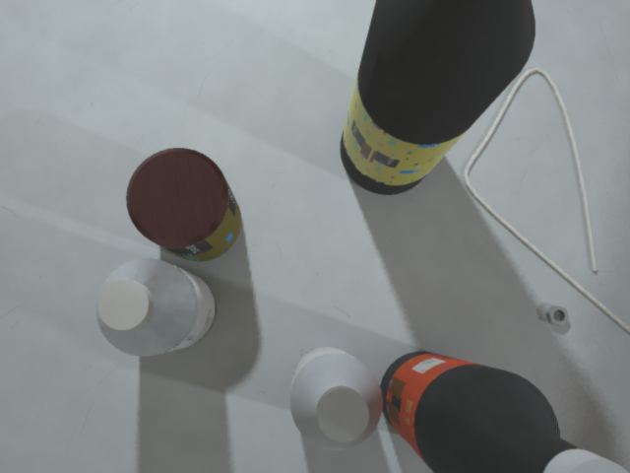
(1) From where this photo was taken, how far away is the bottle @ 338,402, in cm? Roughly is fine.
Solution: 33 centimetres
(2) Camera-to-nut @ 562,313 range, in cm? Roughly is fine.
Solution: 52 centimetres
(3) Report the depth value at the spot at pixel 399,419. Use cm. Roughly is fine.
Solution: 41 centimetres
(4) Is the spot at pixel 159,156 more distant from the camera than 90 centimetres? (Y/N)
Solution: N
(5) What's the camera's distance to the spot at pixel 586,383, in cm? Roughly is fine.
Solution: 51 centimetres
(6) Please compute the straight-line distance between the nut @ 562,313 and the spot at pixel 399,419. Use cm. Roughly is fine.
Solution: 20 centimetres
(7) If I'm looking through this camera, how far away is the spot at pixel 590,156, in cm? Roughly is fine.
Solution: 55 centimetres
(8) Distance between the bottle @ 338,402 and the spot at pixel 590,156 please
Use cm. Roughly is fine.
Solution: 37 centimetres
